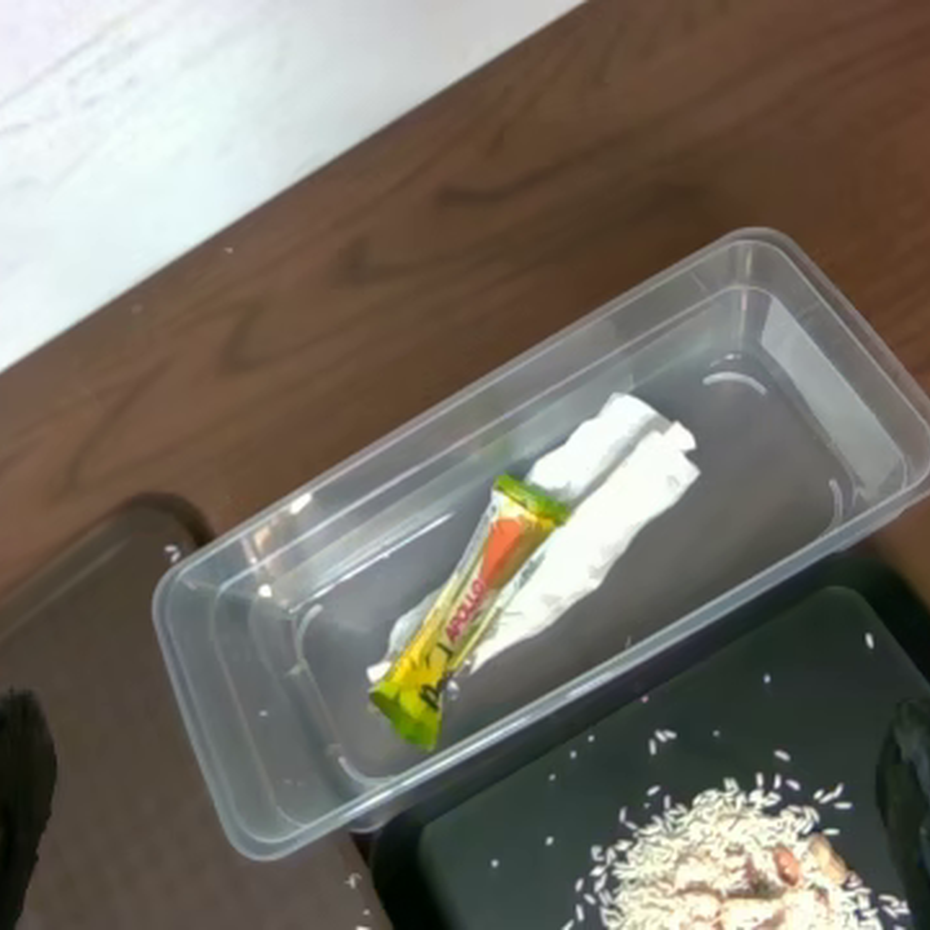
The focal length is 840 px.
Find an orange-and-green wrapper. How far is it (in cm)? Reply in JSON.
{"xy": [523, 517], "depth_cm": 42.3}
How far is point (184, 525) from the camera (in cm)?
50.1
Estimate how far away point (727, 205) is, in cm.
47.0
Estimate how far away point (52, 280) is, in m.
0.531
